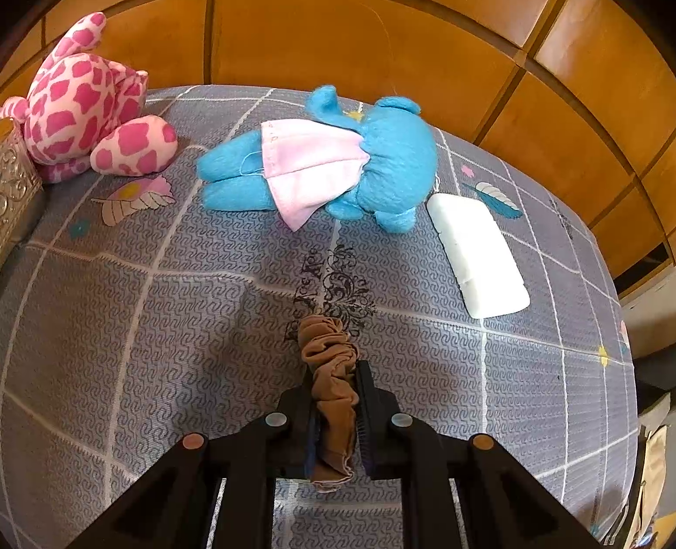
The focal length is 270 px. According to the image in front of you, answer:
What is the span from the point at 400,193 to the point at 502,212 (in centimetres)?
15.6

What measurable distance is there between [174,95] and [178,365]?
30.3 cm

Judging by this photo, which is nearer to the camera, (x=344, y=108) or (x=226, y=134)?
(x=226, y=134)

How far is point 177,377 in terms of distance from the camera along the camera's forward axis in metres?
0.100

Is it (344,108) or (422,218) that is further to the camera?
(344,108)

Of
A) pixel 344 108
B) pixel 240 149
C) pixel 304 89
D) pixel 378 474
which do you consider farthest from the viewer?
pixel 304 89

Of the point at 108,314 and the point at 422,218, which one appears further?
the point at 422,218

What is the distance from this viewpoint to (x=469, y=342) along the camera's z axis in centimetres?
14.7

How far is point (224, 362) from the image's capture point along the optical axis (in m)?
0.110

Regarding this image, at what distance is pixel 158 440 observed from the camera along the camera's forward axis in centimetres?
8.2

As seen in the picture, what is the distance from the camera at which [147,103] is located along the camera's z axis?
205 mm

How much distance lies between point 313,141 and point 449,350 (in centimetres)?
13.8

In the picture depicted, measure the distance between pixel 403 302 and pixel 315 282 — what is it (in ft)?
0.168

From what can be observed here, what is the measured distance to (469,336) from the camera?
149 millimetres

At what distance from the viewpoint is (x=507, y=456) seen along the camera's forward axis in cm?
5.1

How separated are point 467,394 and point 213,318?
5.62 inches

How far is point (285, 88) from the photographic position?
11.28 inches

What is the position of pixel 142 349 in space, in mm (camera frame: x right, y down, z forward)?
(-95, 34, 101)

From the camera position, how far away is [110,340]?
0.097 metres

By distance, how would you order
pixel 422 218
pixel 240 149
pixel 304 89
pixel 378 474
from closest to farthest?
pixel 378 474
pixel 240 149
pixel 422 218
pixel 304 89

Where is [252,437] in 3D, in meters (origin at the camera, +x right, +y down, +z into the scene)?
(-0.025, 0.046, 0.064)

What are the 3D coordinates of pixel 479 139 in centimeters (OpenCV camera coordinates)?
(20.7, -20.4, 32.3)

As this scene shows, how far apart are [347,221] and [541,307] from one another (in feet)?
0.592
